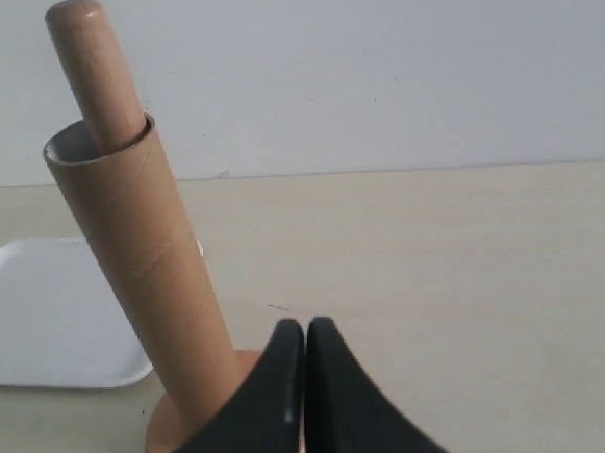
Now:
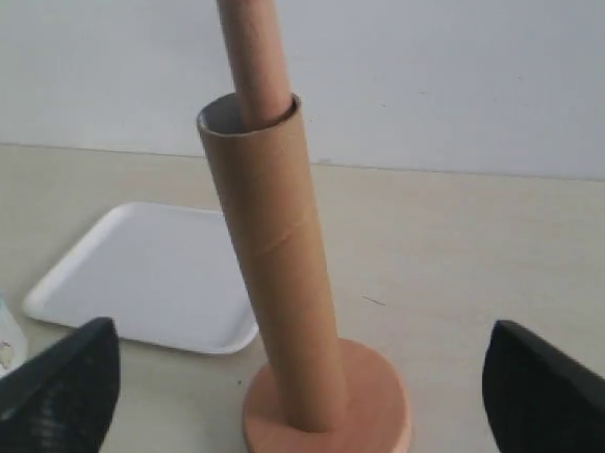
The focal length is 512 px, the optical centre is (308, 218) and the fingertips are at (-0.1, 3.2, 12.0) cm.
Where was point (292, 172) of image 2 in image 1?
[153, 193]
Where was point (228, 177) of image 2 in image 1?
[84, 206]
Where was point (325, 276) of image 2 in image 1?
[208, 292]
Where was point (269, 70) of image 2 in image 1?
[113, 93]
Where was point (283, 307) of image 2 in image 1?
[166, 330]
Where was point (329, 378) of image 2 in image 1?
[227, 393]
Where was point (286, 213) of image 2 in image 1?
[152, 234]
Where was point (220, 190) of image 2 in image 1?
[78, 219]
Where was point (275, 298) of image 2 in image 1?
[156, 322]
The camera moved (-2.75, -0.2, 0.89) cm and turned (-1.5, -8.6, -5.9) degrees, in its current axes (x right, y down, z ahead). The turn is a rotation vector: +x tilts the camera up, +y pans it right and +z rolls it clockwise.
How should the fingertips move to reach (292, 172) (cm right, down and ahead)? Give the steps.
Match in image 1: (153, 193)
Lens distortion: small
Without the rotation = (153, 193) rotated by (1.5, 8.6, 5.9) degrees = (237, 169)
Shift in x = 237 - 292 = -55 px
Pixels from centre = 237 - 308 = -71 px
Depth = (focal length · move right - pixels from centre · move ahead) / shift = (512 · (-2.75) - (-71) · 0.89) / (-55) = (-1408 - (-63.19)) / (-55) = -1344.81 / (-55) = 24.5 cm
Right of the camera = (x - centre x) · depth / focal length = (292 - 308) · 24.5 / 512 = -0.8 cm
Down from the camera = (y - centre y) · depth / focal length = (172 - 218) · 24.5 / 512 = -2.2 cm
Offset = (right, down, depth) - fingertips = (-0.8, -2.2, 24.5) - (-0.1, 3.2, 12.0) = (-0.7, -5.4, 12.5) cm
Would the fingertips close on that exact spot? no
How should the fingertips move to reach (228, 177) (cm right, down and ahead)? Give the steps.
Match in image 1: (84, 206)
Lens distortion: small
Without the rotation = (84, 206) rotated by (1.5, 8.6, 5.9) degrees = (173, 176)
Shift in x = 173 - 228 = -55 px
Pixels from centre = 173 - 308 = -135 px
Depth = (focal length · move right - pixels from centre · move ahead) / shift = (512 · (-2.75) - (-135) · 0.89) / (-55) = (-1408 - (-120.15)) / (-55) = -1287.85 / (-55) = 23.4 cm
Right of the camera = (x - centre x) · depth / focal length = (228 - 308) · 23.4 / 512 = -3.7 cm
Down from the camera = (y - centre y) · depth / focal length = (177 - 218) · 23.4 / 512 = -1.9 cm
Offset = (right, down, depth) - fingertips = (-3.7, -1.9, 23.4) - (-0.1, 3.2, 12.0) = (-3.6, -5.1, 11.4) cm
Would the fingertips close on that exact spot? no
